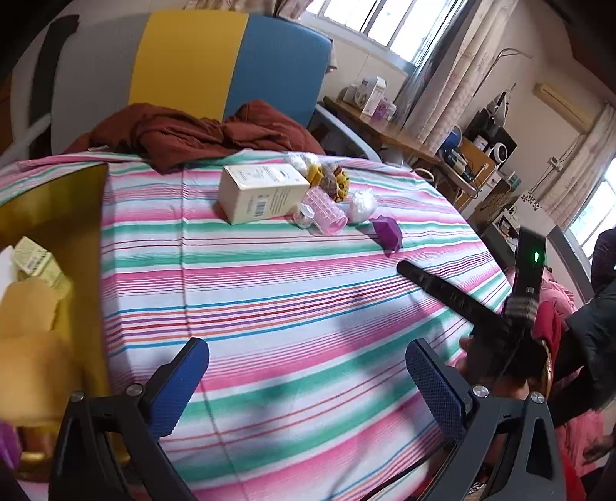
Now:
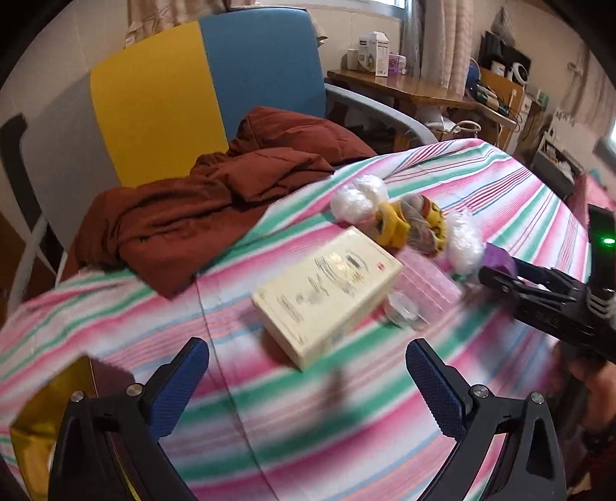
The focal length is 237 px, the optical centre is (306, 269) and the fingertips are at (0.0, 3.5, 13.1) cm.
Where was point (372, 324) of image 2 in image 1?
[283, 221]
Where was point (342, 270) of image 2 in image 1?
[275, 173]
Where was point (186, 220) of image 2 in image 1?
[192, 137]
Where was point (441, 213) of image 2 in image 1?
[348, 179]
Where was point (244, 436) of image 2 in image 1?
[180, 244]
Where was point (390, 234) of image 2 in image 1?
[311, 179]
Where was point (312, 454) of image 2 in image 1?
[225, 266]
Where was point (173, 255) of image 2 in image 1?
[180, 147]
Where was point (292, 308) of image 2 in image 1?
[243, 175]
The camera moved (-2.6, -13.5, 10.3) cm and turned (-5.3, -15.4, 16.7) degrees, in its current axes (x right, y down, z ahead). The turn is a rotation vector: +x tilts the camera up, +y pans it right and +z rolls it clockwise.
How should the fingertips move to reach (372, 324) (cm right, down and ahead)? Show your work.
In image 1: (283, 221)
Lens distortion: small
Corrected for the turn = (283, 221) rotated by (5.3, 15.4, -16.7) degrees = (330, 197)
Shift in y = 197 - 324 = -127 px
Pixels from centre = 197 - 269 = -72 px
Depth = (focal length * move down - pixels from centre * move ahead) / shift = (237 * (-13.5) - (-72) * 10.3) / (-127) = (-3199.5 - (-741.6)) / (-127) = -2457.9 / (-127) = 19.4 cm
Right of the camera ≈ 5.7 cm
Down from the camera ≈ 4.7 cm
Offset = (right, down, depth) - fingertips = (5.7, 4.7, 19.4) - (0.0, 3.5, 13.1) = (5.7, 1.2, 6.3) cm
Between the fingers? no
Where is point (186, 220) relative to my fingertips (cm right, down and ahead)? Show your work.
In image 1: (192, 137)
Lens distortion: too large to triangulate
Depth ≈ 21.8 cm
Right of the camera ≈ -12.4 cm
Down from the camera ≈ -5.0 cm
Offset = (right, down, depth) - fingertips = (-12.4, -5.0, 21.8) - (0.0, 3.5, 13.1) = (-12.4, -8.5, 8.7) cm
Between the fingers? no
